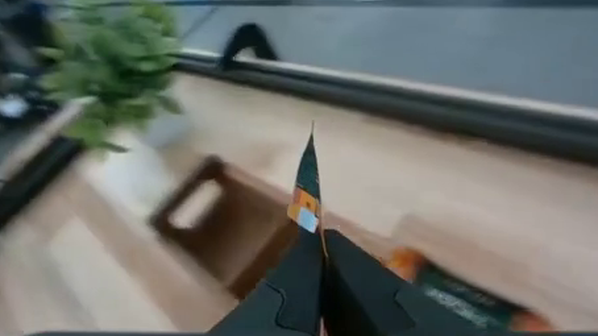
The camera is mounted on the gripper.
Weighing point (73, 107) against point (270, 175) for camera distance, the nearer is point (270, 175).
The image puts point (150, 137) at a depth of 460 mm.
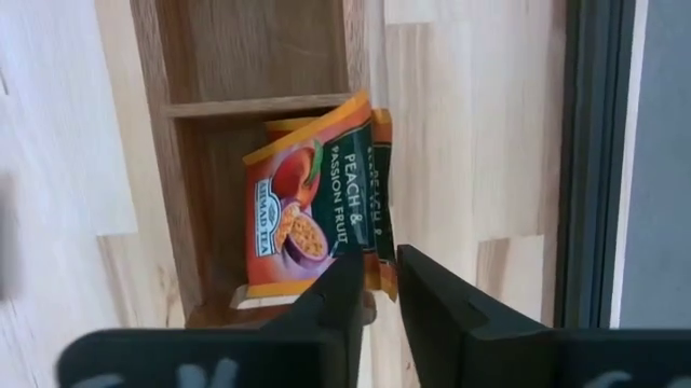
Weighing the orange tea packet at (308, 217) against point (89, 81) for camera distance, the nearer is the orange tea packet at (308, 217).
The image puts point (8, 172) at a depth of 163 mm.
